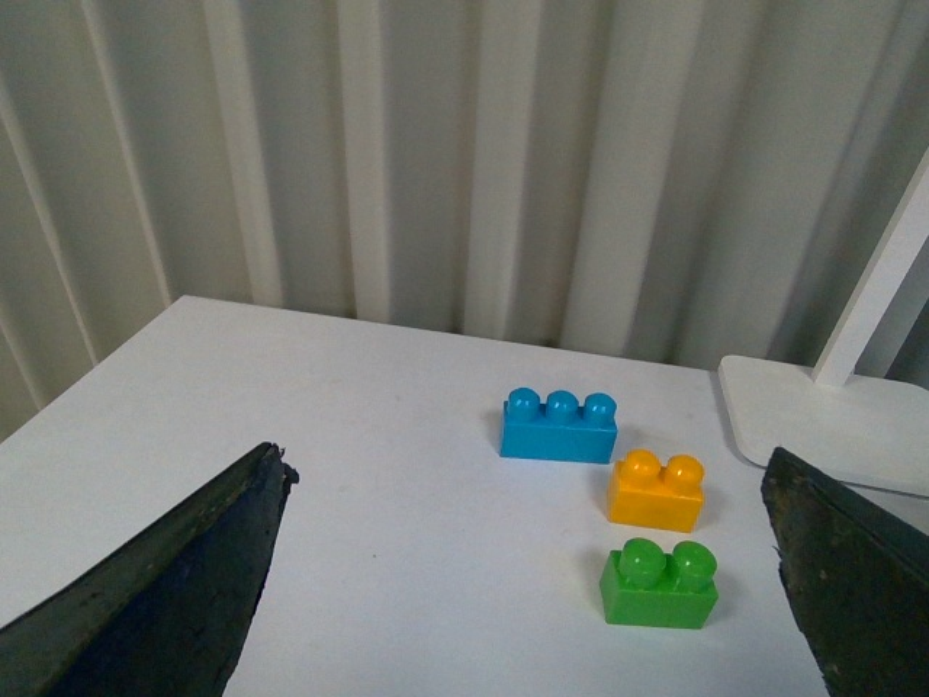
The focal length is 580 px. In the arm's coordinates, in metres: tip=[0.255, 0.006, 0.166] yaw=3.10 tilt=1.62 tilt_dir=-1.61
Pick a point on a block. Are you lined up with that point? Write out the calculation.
Block: at (556, 429)
Spot straight below the gripper: below the image
Gap right in the image: about 0.075 m
Gap up in the image: about 0.324 m
Image right, in the arm's axes = (cos(yaw), sin(yaw)) = (cos(3.10), sin(3.10)) = (-0.999, 0.042)
Image up, in the arm's axes = (-sin(yaw), cos(yaw)) = (-0.042, -0.999)
Move = gap right * image right + gap up * image up = 0.075 * (-0.999, 0.042) + 0.324 * (-0.042, -0.999) = (-0.089, -0.321) m
Target = tip + move = (0.255, 0.006) + (-0.089, -0.321) = (0.166, -0.315) m
Length of the move = sqrt((-0.089)^2 + (-0.321)^2) = 0.333 m
Lined up (within 0.02 m)? 0.333 >= 0.02, so no
